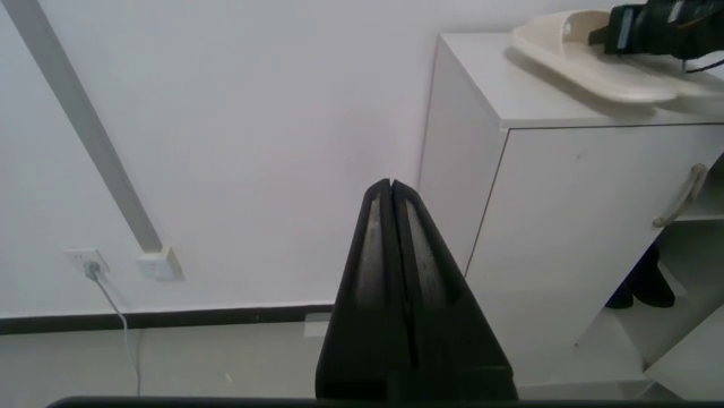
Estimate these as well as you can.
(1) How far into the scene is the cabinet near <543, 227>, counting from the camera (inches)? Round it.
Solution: approx. 17 in
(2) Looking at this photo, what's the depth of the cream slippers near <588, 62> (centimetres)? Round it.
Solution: approx. 36 cm
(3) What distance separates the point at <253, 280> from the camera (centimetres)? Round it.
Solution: approx. 86 cm
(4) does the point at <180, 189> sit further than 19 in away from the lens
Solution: yes
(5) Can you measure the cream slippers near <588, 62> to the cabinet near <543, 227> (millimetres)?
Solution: approx. 178 mm
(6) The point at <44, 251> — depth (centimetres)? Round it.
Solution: approx. 75 cm
